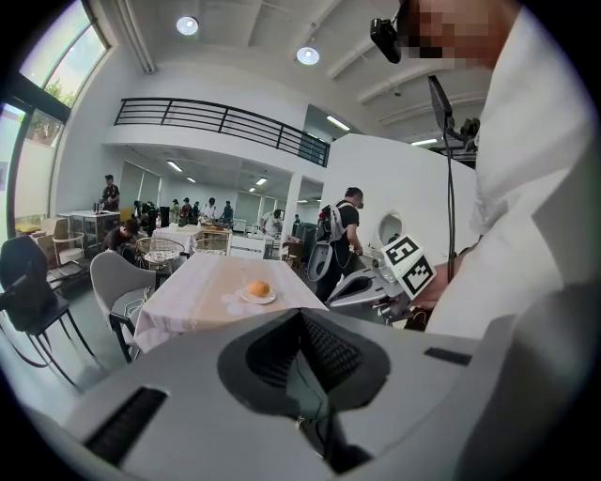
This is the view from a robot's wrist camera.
1. Estimate depth: point [244, 150].
A) 2.9m
B) 5.3m
A
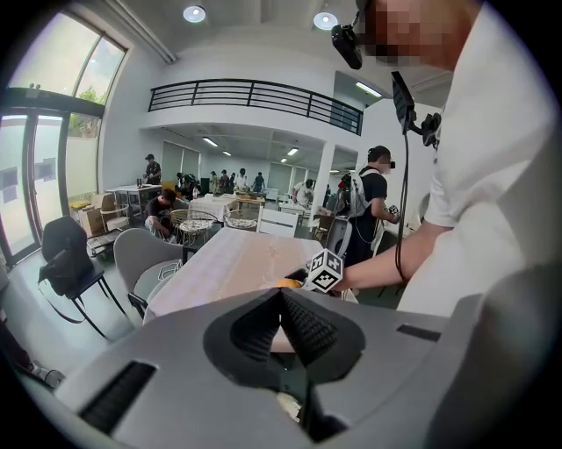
2. Estimate depth: point [334, 288].
A) 0.7m
B) 1.3m
C) 0.2m
D) 0.3m
D
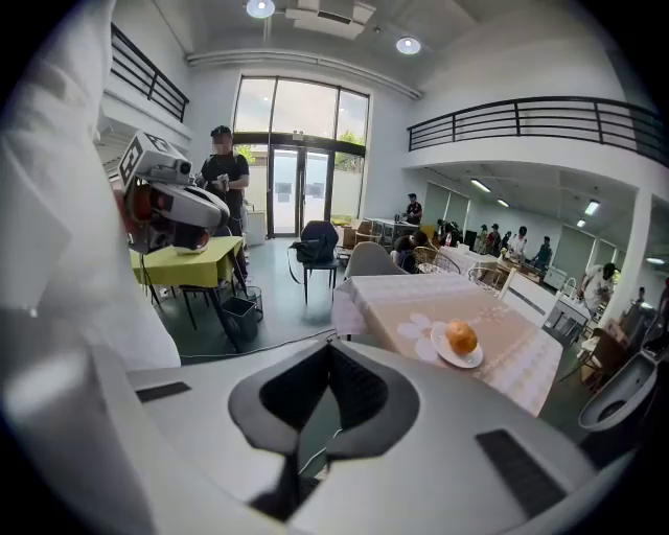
3. Estimate depth: point [370, 211].
A) 2.9m
B) 4.3m
C) 2.0m
B
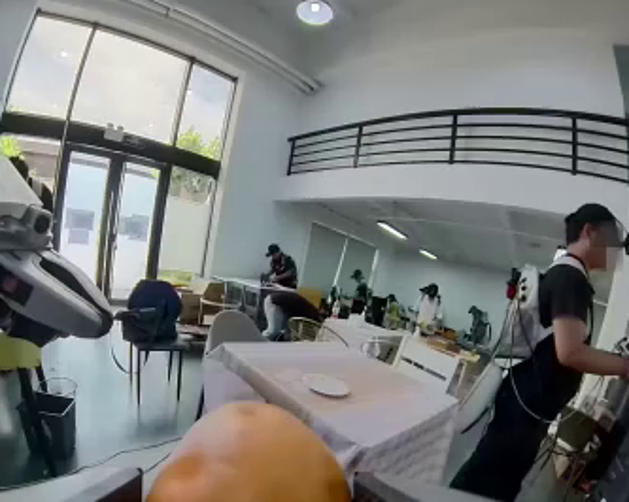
4. Estimate depth: point [412, 359].
A) 1.5m
B) 0.7m
C) 3.3m
A
